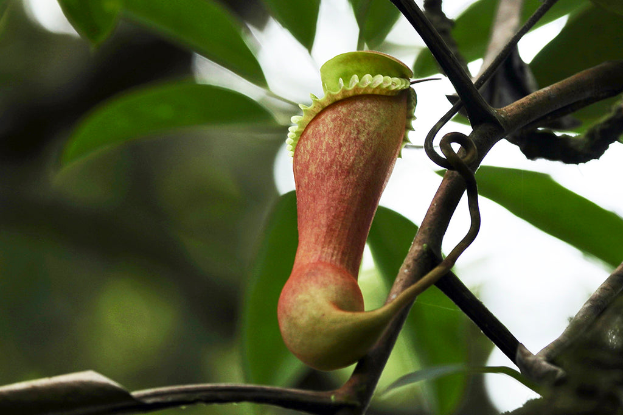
the spot at pixel (613, 131) depth value: 39.5 cm
the twisting tendril loop at pixel (468, 179)/the green leaf at pixel (160, 115) farther from lens: the green leaf
farther target (the spot at pixel (99, 21), the spiky peristome teeth at pixel (347, 92)): the spot at pixel (99, 21)
nearest pick (the spot at pixel (364, 128), the spot at pixel (330, 348)): the spot at pixel (330, 348)
spatial distance the spiky peristome teeth at pixel (347, 92) to the twisting tendril loop at pixel (468, 179): 6.7 cm
real distance the green leaf at pixel (160, 115) to the spot at pixel (613, 131): 25.5 cm
